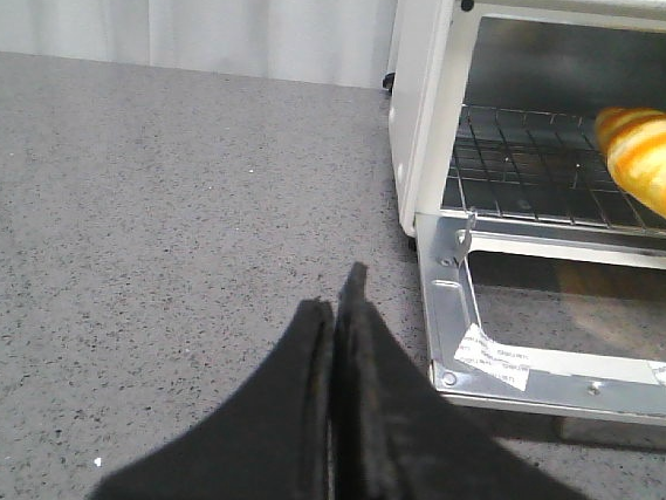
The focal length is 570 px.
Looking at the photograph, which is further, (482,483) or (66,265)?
(66,265)

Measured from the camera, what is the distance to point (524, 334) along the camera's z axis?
14.91 inches

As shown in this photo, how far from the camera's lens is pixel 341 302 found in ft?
0.419

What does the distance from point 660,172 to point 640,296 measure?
10.4 centimetres

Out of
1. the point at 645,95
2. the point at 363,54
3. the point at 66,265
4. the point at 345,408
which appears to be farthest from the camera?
the point at 363,54

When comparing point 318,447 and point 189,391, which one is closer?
point 318,447

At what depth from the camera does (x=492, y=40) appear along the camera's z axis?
570 millimetres

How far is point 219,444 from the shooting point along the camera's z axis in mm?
68

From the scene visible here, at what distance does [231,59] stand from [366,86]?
0.183 metres

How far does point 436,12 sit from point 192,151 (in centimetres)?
30.4

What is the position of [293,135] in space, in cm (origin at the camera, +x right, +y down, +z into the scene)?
(-4.3, -12.4, 61.2)

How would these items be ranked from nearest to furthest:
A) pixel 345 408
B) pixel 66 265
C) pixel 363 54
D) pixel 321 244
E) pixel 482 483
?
pixel 482 483 < pixel 345 408 < pixel 66 265 < pixel 321 244 < pixel 363 54

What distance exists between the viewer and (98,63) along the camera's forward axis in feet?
2.443

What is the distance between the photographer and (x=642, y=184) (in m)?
0.368

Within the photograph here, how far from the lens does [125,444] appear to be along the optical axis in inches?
11.50

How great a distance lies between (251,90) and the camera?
0.710 meters

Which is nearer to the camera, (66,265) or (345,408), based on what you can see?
(345,408)

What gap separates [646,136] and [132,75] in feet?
1.935

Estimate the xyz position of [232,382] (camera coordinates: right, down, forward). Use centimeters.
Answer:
(-5.6, 7.4, 32.8)

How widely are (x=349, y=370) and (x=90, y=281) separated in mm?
332

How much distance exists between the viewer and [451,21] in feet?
1.088

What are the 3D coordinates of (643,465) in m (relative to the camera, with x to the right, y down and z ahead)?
(0.160, 0.111, 0.304)

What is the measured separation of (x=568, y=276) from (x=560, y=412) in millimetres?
168
